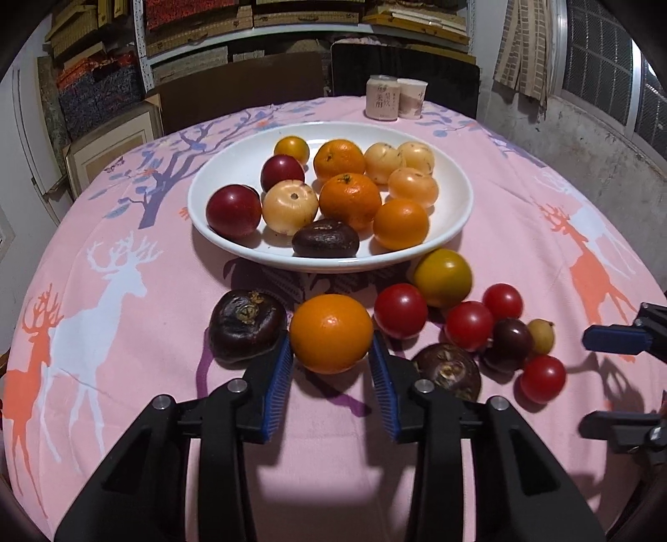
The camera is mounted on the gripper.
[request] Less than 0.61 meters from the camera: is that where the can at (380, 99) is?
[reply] Yes.
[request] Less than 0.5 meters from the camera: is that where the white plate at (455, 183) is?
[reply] Yes.
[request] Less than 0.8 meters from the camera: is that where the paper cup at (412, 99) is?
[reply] Yes.
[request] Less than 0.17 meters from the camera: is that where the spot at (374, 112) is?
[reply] No.
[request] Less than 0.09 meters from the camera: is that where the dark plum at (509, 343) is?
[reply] No.
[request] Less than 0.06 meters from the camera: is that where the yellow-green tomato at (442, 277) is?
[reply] No.
